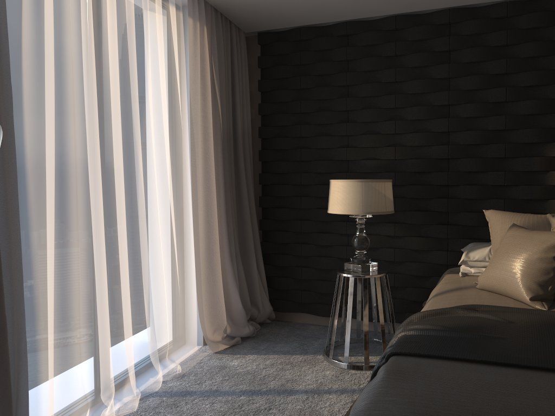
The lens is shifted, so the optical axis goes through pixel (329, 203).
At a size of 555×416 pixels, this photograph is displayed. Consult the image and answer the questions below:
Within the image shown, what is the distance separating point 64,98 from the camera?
209cm

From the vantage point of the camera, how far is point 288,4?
3.44 metres

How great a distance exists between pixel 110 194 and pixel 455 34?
2.62 meters

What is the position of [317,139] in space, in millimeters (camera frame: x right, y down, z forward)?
(-103, -524, 3911)

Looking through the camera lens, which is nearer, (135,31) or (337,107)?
(135,31)

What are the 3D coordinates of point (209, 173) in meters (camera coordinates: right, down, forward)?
(-0.85, -0.21, 3.38)

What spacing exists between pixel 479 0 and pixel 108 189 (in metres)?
2.74

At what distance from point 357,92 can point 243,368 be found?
7.27 feet

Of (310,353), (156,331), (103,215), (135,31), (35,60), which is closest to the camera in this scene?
(35,60)

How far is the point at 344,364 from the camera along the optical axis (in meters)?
3.12

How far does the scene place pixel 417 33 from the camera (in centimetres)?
358

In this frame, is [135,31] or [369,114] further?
[369,114]

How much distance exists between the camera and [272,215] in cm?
410

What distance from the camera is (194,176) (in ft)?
10.6

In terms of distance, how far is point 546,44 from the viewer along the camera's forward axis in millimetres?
3281

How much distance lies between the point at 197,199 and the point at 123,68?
104cm

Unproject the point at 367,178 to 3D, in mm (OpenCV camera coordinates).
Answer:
(298, -198, 3807)

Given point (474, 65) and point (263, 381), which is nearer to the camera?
point (263, 381)

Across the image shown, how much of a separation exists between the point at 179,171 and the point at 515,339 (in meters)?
2.23

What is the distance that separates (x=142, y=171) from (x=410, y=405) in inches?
73.6

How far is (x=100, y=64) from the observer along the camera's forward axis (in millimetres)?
2326

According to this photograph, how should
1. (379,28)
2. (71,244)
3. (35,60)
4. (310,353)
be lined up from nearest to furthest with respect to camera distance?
1. (35,60)
2. (71,244)
3. (310,353)
4. (379,28)

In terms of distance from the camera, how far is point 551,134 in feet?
10.9
